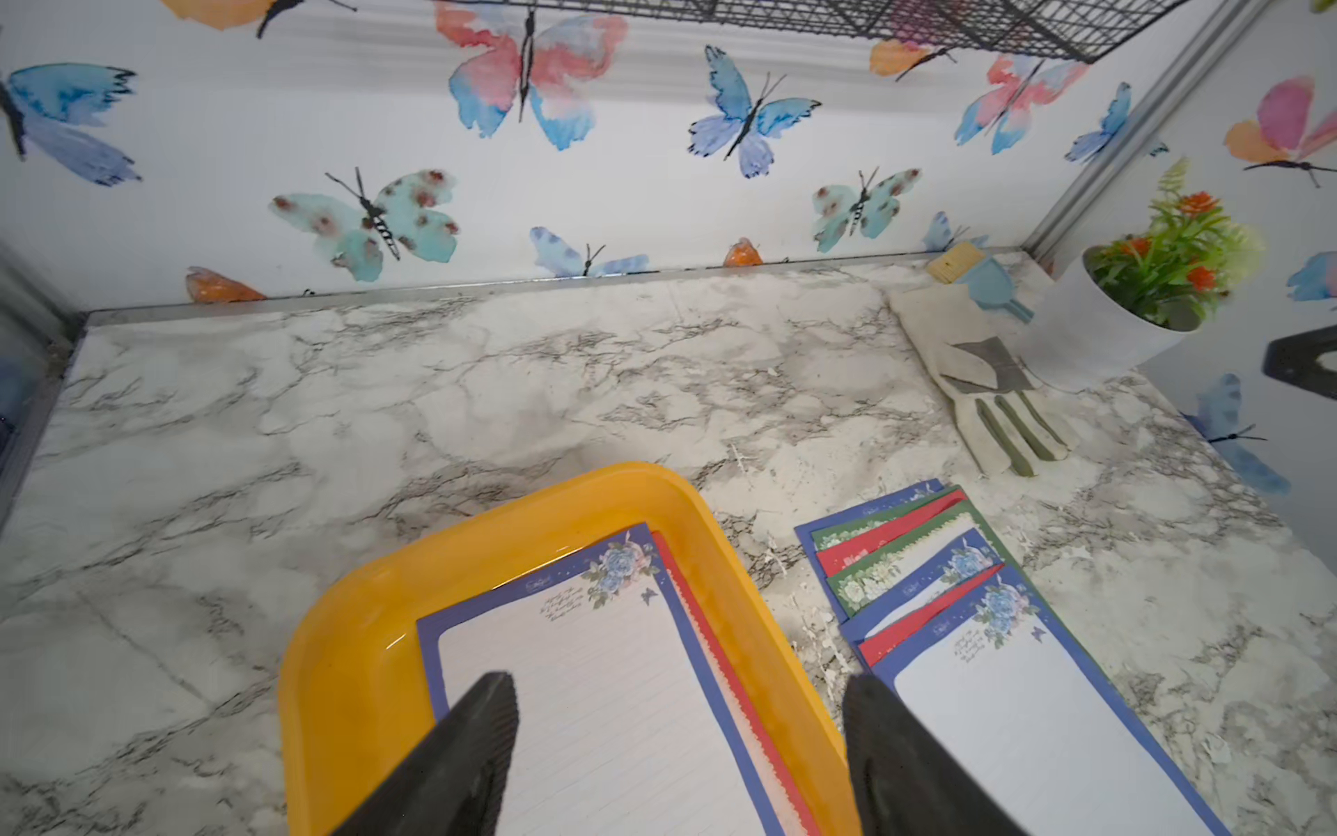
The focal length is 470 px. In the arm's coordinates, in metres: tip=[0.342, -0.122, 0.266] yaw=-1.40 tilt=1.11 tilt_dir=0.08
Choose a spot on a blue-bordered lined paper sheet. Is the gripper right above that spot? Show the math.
Blue-bordered lined paper sheet: pixel (629, 759)
Where the gripper would land: (605, 762)
Gap right in the picture ≈ 0.014 m
Gap up in the picture ≈ 0.002 m
Picture right, in the arm's axes = (cos(yaw), sin(yaw)) = (cos(-1.40), sin(-1.40)) = (0.170, -0.985)
Picture up, in the arm's axes = (-sin(yaw), cos(yaw)) = (0.985, 0.170)
Move = gap right · picture right + gap up · picture up = 0.014 · (0.170, -0.985) + 0.002 · (0.985, 0.170) = (0.004, -0.013) m
Target = tip + move = (0.342, -0.122) + (0.004, -0.013) = (0.346, -0.135) m
Length of the move = √(0.004² + (-0.013)²) = 0.014 m
Lined up (within 0.02 m)? 0.014 < 0.02, so yes
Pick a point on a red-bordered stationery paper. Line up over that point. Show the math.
Red-bordered stationery paper: pixel (670, 564)
Where the gripper would land: (605, 762)
Gap right in the picture ≈ 0.039 m
Gap up in the picture ≈ 0.116 m
Picture right, in the arm's axes = (cos(yaw), sin(yaw)) = (cos(-1.40), sin(-1.40)) = (0.170, -0.985)
Picture up, in the arm's axes = (-sin(yaw), cos(yaw)) = (0.985, 0.170)
Move = gap right · picture right + gap up · picture up = 0.039 · (0.170, -0.985) + 0.116 · (0.985, 0.170) = (0.121, -0.019) m
Target = tip + move = (0.342, -0.122) + (0.121, -0.019) = (0.463, -0.141) m
Length of the move = √(0.121² + (-0.019)²) = 0.122 m
Already lined up (within 0.02 m)? 0.122 ≥ 0.02, so no
